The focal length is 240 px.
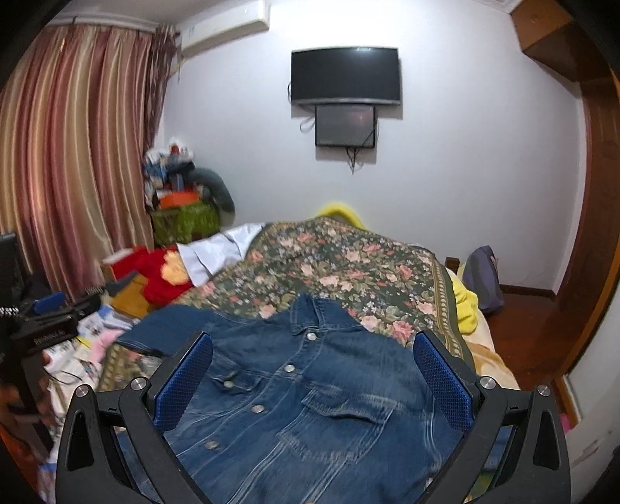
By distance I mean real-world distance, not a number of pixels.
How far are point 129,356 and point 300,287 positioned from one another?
0.467 meters

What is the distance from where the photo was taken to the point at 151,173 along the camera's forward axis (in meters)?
1.588

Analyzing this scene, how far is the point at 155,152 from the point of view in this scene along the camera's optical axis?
1.620m

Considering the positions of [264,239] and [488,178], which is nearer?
[264,239]

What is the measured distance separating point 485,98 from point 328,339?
1.849 meters

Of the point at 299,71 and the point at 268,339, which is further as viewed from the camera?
the point at 299,71

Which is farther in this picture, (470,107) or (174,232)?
(174,232)

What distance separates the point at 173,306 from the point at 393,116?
1.619 m

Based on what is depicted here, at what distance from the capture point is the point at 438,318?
1.709 ft

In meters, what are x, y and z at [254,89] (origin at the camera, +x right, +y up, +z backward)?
(-0.447, 1.338, -1.451)

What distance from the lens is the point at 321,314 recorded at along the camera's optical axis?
1.672ft

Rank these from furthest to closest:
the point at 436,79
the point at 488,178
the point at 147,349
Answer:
the point at 488,178
the point at 436,79
the point at 147,349

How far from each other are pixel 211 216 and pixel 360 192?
120.6cm

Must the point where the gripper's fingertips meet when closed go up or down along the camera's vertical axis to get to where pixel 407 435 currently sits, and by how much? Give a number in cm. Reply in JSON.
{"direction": "down", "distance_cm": 19.2}

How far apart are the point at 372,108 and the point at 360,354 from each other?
1473 mm

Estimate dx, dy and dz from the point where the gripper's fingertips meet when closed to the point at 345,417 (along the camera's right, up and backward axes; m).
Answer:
(0.045, -0.183, -0.155)

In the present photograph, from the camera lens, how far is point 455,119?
118.9 centimetres

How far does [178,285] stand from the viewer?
0.699 m

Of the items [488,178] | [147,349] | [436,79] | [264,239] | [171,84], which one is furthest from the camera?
[171,84]

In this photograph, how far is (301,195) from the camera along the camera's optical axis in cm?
173.5

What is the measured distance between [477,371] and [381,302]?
0.896 ft

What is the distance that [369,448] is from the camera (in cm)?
21.1

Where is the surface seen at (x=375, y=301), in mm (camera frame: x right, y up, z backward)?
(147, -91, -540)

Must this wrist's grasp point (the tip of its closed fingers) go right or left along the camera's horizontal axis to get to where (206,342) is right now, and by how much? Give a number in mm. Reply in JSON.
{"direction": "left", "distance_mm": 53}

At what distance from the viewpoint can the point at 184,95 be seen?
1580 mm

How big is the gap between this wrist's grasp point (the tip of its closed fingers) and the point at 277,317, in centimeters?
41.5

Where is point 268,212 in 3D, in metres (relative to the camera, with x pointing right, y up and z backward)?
(-0.350, 0.398, -1.860)
